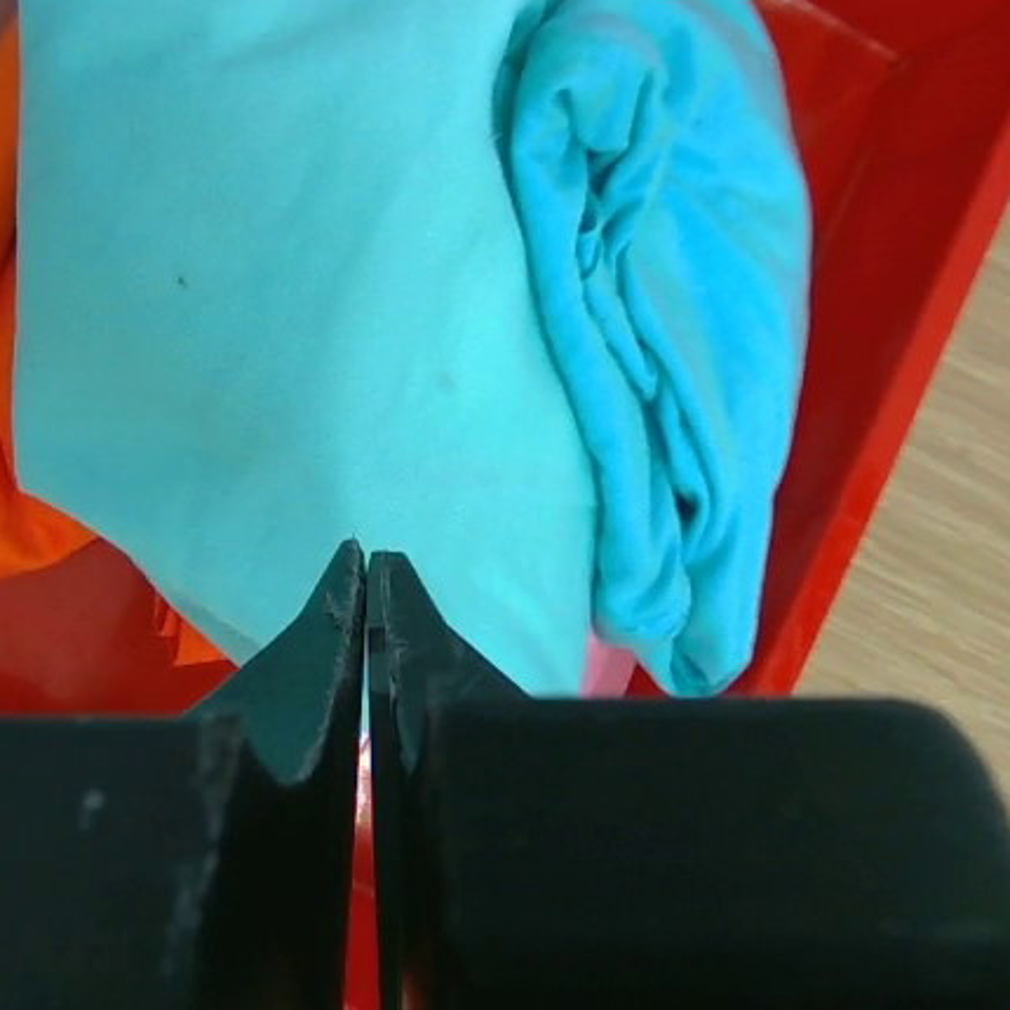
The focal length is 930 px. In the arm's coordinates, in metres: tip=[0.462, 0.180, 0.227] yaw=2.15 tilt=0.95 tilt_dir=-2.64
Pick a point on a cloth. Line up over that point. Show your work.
Cloth: at (266, 193)
Where the gripper would land: (317, 535)
Error right in the picture ≈ -0.018 m
Error up in the picture ≈ 0.074 m
Picture right, in the arm's axes = (cos(yaw), sin(yaw)) = (cos(2.15), sin(2.15)) = (-0.547, 0.837)
Picture up, in the arm's axes = (-sin(yaw), cos(yaw)) = (-0.837, -0.547)
Move = error right × picture right + error up × picture up = -0.018 × (-0.547, 0.837) + 0.074 × (-0.837, -0.547) = (-0.052, -0.056) m
Target = tip + move = (0.462, 0.180) + (-0.052, -0.056) = (0.410, 0.124) m
Length of the move = √((-0.052)² + (-0.056)²) = 0.076 m
Lined up before moving (within 0.02 m)? 0.076 ≥ 0.02, so no
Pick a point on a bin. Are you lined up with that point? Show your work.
Bin: at (931, 5)
Where the gripper would land: (317, 535)
Error right in the picture ≈ 0.230 m
Error up in the picture ≈ 0.201 m
Picture right, in the arm's axes = (cos(yaw), sin(yaw)) = (cos(2.15), sin(2.15)) = (-0.547, 0.837)
Picture up, in the arm's axes = (-sin(yaw), cos(yaw)) = (-0.837, -0.547)
Move = error right × picture right + error up × picture up = 0.230 × (-0.547, 0.837) + 0.201 × (-0.837, -0.547) = (-0.294, 0.083) m
Target = tip + move = (0.462, 0.180) + (-0.294, 0.083) = (0.168, 0.263) m
Length of the move = √((-0.294)² + 0.083²) = 0.305 m
Lined up (within 0.02 m)? 0.305 ≥ 0.02, so no
